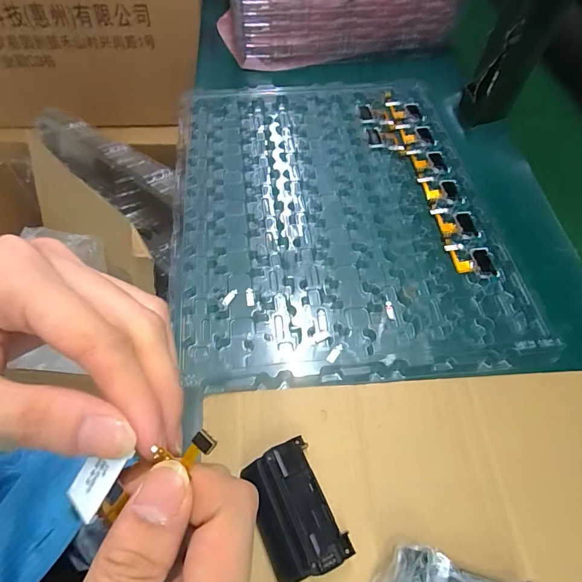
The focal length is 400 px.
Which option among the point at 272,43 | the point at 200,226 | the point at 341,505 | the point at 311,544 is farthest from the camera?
the point at 272,43

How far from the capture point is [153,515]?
0.420 ft

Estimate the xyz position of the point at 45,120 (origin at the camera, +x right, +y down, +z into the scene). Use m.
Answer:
(-0.375, -0.261, 0.613)

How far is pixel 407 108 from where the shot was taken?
0.49 m

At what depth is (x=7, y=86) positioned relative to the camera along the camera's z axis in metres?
0.67

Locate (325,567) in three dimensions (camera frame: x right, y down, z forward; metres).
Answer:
(0.019, 0.153, 0.223)

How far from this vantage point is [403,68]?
537mm

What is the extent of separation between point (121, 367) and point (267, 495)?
0.14m

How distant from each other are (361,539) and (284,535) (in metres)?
0.05

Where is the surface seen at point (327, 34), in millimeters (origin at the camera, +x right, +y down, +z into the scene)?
(48, -337, 527)

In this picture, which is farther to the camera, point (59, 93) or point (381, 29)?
point (59, 93)

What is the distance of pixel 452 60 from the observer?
55.1cm

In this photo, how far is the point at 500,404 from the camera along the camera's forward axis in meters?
0.29

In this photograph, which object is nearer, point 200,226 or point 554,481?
point 554,481

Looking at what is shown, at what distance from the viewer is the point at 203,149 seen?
44.2 centimetres

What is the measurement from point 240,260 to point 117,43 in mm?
519

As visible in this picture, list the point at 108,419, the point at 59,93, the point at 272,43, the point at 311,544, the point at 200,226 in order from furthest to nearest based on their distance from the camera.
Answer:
the point at 59,93 > the point at 272,43 > the point at 200,226 > the point at 311,544 > the point at 108,419

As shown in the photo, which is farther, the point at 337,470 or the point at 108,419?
the point at 337,470

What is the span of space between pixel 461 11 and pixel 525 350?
47.6 cm

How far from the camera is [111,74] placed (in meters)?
0.68

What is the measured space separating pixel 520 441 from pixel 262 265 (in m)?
0.24

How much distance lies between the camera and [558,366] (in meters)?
0.31

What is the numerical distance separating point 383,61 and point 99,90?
1.582 ft
